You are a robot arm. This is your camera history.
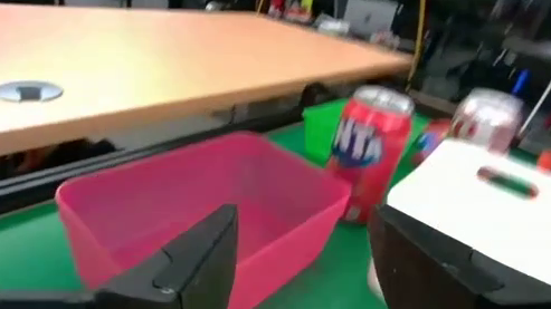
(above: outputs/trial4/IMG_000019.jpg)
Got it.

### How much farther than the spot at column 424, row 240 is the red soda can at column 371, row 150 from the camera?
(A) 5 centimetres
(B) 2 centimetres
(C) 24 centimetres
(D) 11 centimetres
C

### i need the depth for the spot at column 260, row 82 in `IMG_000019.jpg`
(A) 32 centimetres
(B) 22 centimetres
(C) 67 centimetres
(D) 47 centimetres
C

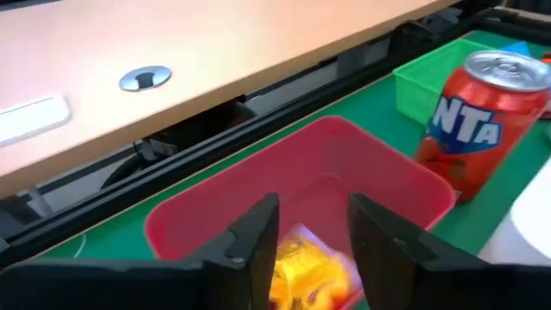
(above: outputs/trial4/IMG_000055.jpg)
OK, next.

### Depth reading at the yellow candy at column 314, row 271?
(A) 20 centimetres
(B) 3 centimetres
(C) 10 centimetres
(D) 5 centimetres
A

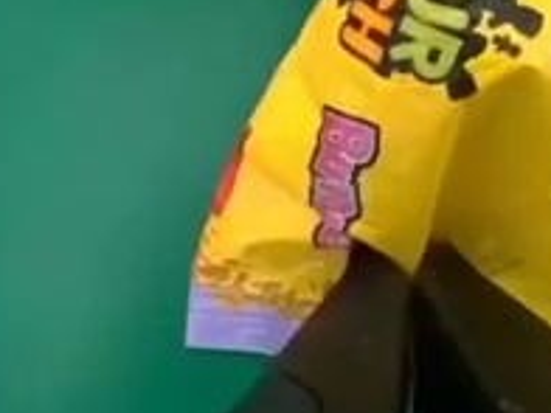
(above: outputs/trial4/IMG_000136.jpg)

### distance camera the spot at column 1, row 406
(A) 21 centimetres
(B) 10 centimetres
B

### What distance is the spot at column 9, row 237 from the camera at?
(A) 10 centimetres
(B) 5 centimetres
A

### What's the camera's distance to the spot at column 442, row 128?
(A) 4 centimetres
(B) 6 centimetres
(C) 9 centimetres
C

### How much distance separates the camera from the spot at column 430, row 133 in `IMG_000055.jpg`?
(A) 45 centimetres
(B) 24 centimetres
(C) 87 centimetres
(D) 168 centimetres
B

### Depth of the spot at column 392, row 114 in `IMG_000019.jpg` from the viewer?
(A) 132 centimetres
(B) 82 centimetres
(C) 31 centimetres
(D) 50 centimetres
C

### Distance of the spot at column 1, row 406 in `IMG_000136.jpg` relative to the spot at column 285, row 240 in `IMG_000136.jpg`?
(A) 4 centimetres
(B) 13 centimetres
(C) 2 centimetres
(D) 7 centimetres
A

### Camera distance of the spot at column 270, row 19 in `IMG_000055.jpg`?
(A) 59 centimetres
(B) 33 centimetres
A

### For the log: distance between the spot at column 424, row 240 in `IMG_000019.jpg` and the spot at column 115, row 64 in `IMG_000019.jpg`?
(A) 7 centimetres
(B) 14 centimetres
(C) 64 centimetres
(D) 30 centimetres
C

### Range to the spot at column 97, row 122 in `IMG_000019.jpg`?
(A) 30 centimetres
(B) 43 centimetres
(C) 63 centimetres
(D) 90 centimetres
B

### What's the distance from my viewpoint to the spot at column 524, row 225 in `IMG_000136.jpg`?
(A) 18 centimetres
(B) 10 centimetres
B

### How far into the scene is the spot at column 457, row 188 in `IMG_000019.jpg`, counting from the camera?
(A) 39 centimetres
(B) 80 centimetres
A

